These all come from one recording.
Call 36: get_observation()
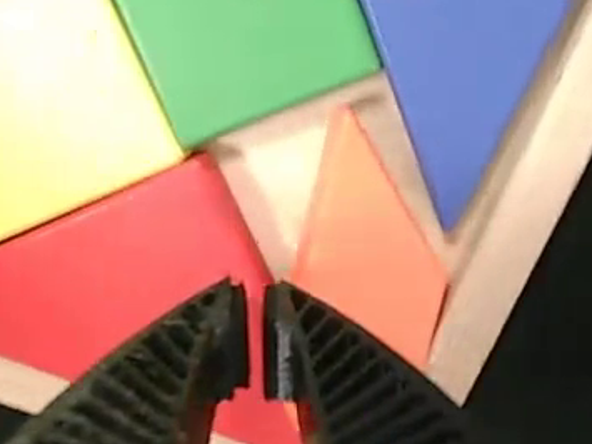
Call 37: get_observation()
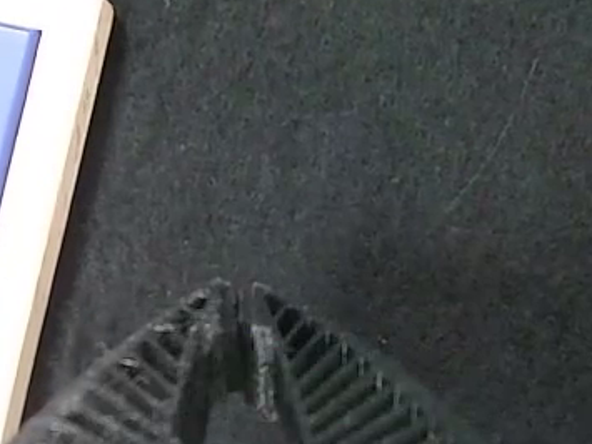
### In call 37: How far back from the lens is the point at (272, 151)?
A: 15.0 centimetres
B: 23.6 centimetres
A

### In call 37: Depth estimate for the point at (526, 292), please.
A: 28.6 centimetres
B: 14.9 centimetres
B

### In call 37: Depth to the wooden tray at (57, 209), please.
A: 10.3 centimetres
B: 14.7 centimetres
B

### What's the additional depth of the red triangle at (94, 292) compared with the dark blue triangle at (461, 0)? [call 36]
2.1 centimetres

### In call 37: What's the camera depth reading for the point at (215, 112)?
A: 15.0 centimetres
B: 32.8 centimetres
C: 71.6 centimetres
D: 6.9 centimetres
A

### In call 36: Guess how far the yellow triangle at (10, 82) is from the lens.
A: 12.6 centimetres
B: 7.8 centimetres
A

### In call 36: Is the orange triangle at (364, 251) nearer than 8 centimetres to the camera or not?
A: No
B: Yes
A

